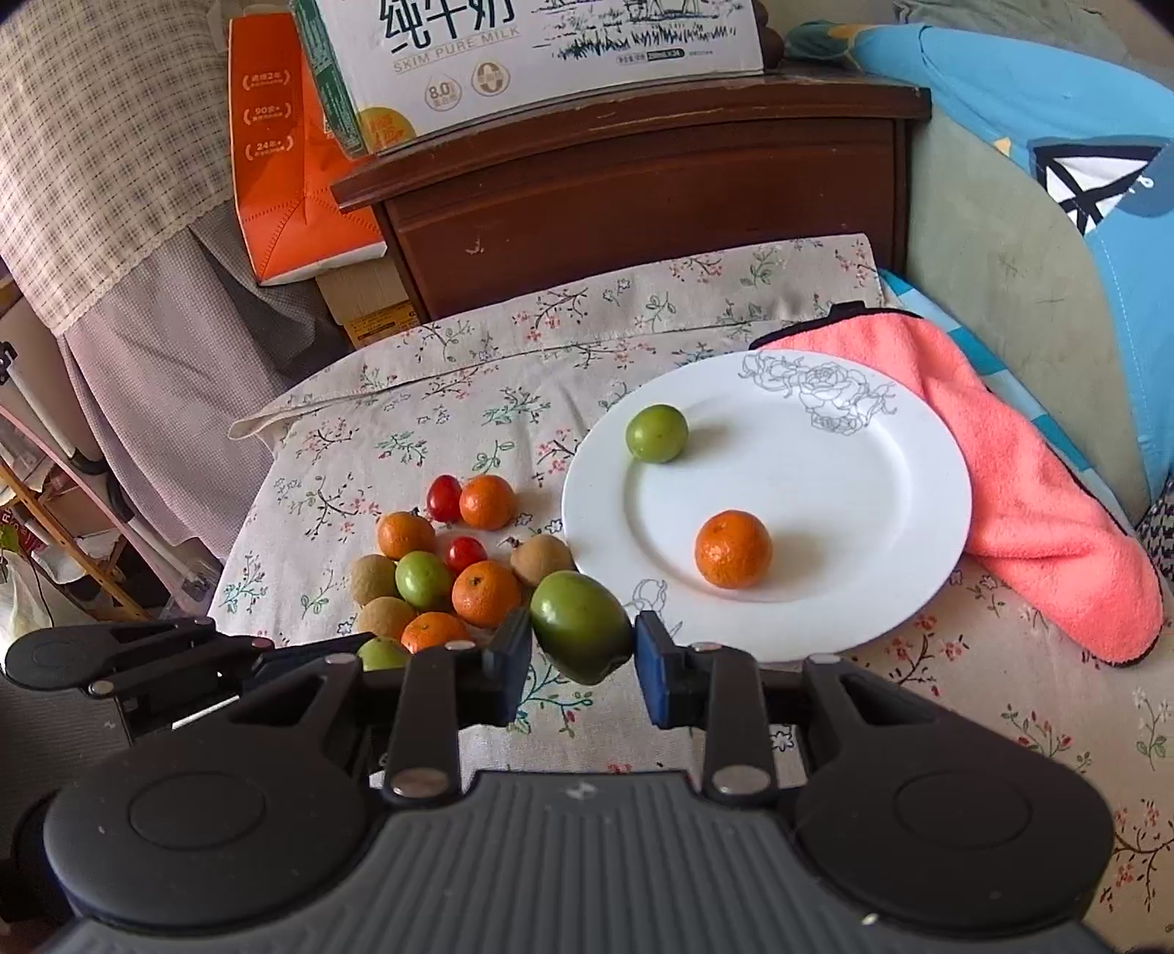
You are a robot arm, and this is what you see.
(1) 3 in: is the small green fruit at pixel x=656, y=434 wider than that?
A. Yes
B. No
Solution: B
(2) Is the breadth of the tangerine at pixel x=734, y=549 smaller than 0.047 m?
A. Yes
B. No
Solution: A
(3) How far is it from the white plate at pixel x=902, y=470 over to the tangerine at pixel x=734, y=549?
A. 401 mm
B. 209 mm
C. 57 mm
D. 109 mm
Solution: D
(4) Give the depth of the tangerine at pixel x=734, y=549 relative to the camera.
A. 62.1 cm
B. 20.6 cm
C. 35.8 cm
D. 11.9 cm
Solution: B
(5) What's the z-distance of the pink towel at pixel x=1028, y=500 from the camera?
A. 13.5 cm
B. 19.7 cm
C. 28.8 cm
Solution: B
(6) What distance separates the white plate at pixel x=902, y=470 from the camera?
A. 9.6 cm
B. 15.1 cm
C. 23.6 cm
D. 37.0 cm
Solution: C
